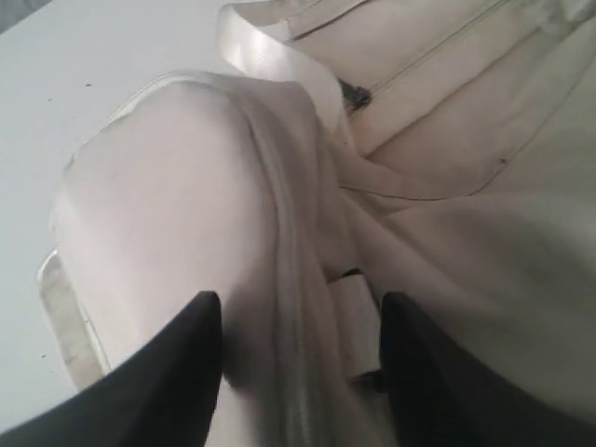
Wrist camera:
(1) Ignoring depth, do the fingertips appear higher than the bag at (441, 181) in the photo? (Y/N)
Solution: N.
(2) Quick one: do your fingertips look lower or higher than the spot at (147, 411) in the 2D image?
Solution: The fingertips are higher in the 2D image.
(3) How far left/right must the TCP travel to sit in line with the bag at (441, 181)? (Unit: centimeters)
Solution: Looks like 8.6 cm right.
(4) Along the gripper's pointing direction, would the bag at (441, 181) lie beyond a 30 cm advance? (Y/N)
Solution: N.
